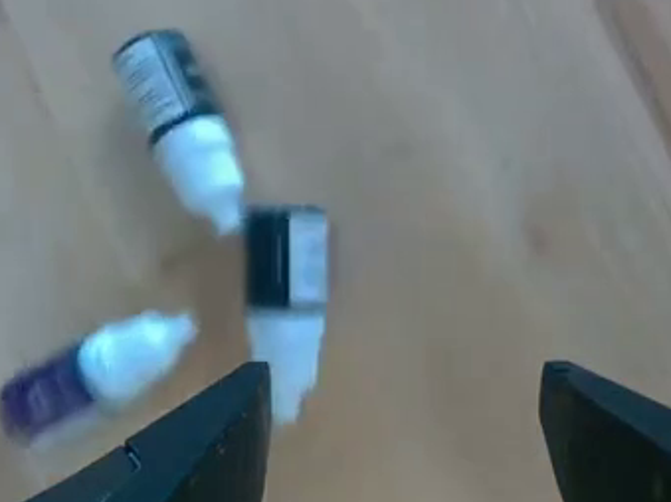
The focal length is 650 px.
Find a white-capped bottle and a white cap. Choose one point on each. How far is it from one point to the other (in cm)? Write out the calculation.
White-capped bottle: pixel (171, 95), depth ≈ 14.9 cm
White cap: pixel (196, 159), depth ≈ 15.0 cm
Difference in the image plane ≈ 1.5 cm
Depth difference = 15.0 - 14.9 = 0.1 cm
Total distance = √(difference in the image plane² + depth difference²) = √(1.5² + 0.1²) = 1.5 cm
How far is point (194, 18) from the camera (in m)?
0.16
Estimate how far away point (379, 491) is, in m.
0.15
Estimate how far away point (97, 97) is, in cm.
16.4
